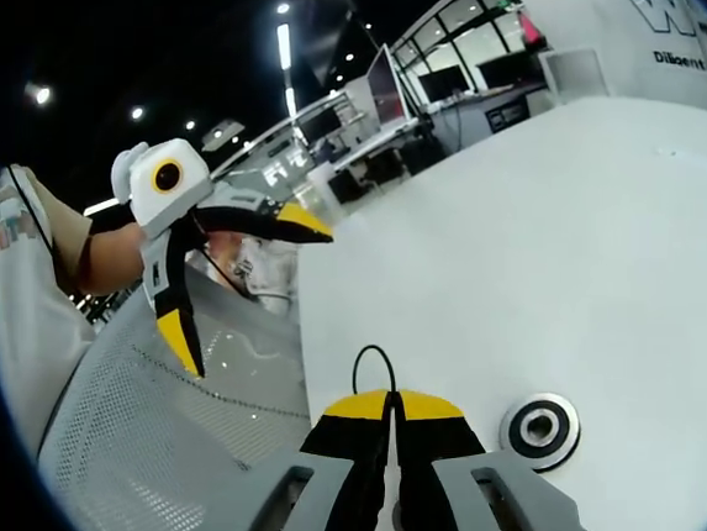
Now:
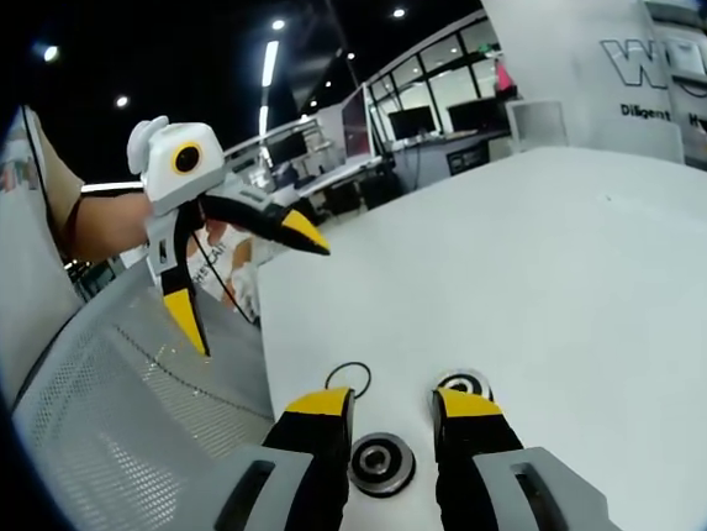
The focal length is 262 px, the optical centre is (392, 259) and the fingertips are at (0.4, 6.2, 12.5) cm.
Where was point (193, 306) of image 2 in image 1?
[184, 326]
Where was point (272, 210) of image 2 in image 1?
[264, 208]
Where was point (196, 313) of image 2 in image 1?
[190, 332]
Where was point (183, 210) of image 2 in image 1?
[175, 228]
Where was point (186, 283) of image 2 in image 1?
[179, 302]
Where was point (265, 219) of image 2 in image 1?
[260, 218]
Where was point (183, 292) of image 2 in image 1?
[174, 313]
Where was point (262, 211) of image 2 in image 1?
[255, 211]
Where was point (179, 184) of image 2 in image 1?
[165, 204]
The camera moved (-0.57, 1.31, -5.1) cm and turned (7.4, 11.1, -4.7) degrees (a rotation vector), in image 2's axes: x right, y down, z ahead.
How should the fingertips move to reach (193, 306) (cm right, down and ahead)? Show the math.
Same point in image 1: (184, 326)
Lens distortion: too large to triangulate
Depth by eye ≈ 13.4 cm
Right of the camera ≈ -13.2 cm
Down from the camera ≈ 3.1 cm
Offset = (right, down, depth) − fingertips = (-13.2, 3.1, 13.4) − (0.4, 6.2, 12.5) = (-13.6, -3.1, 0.9) cm
If I closed now, would that point be between the fingertips? no
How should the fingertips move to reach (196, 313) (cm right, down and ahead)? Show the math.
Same point in image 1: (190, 332)
Lens distortion: too large to triangulate
Depth by eye ≈ 13.4 cm
Right of the camera ≈ -12.9 cm
Down from the camera ≈ 3.5 cm
Offset = (right, down, depth) − fingertips = (-12.9, 3.5, 13.4) − (0.4, 6.2, 12.5) = (-13.3, -2.7, 0.9) cm
If I closed now, would that point be between the fingertips? no
